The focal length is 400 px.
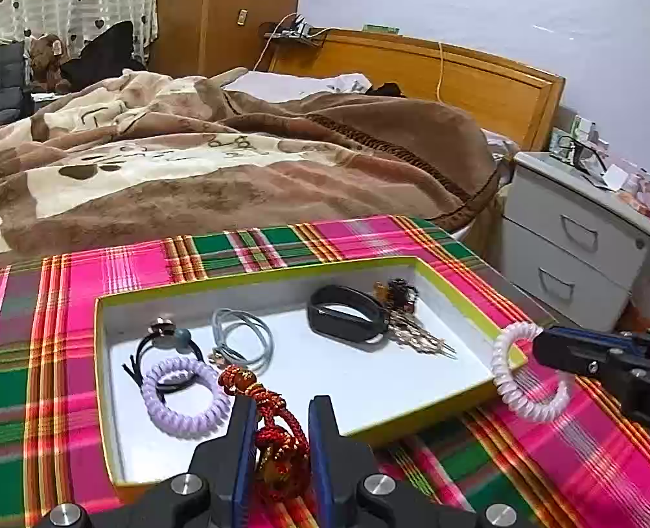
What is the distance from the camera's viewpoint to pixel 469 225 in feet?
2.740

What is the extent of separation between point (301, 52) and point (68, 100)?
3.869 ft

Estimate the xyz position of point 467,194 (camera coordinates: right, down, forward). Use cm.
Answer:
(32.3, -16.0, 85.5)

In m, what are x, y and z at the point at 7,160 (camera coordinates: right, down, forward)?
(-0.694, -0.255, 0.659)

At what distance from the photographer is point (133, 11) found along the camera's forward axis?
193.4 cm

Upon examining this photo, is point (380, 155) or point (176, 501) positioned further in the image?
point (380, 155)

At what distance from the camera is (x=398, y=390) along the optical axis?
26.3 cm

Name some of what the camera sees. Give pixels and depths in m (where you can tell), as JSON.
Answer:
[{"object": "lilac coil hair tie", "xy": [186, 389]}, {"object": "black wristband", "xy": [345, 315], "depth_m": 0.295}, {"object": "red knotted cord charm", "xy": [284, 447]}, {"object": "bead", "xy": [183, 339], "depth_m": 0.259}, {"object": "brown blanket", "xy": [161, 162], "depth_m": 0.731}]

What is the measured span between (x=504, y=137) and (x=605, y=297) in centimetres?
62.4

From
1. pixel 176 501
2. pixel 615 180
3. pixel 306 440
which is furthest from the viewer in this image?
pixel 615 180

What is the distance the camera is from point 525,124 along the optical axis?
3.750 ft

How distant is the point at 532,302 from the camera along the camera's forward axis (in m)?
0.409

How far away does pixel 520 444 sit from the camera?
0.235 meters

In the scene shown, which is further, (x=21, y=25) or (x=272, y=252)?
(x=21, y=25)

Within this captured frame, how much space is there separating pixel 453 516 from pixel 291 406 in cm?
17.9

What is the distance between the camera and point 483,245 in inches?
37.40

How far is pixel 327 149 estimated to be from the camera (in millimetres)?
978

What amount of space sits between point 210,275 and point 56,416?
0.188 meters
